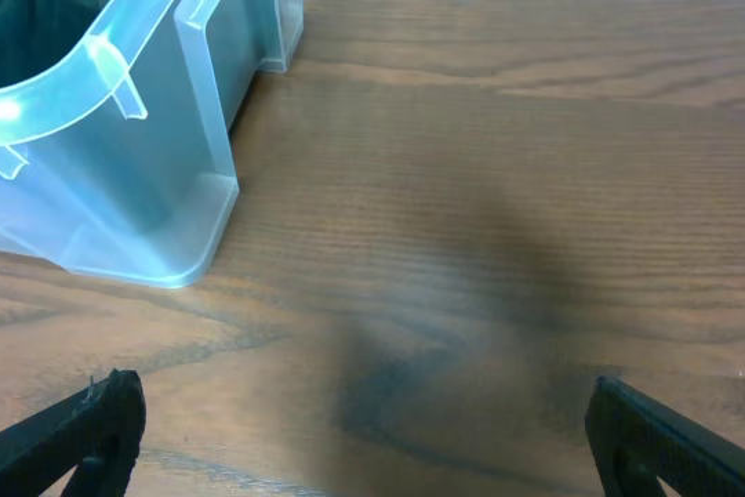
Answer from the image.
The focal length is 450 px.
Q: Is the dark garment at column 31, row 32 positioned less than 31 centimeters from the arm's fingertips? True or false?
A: True
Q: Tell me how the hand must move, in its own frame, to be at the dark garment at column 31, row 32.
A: 15.4 centimeters left, then 7.6 centimeters up, then 15.2 centimeters forward
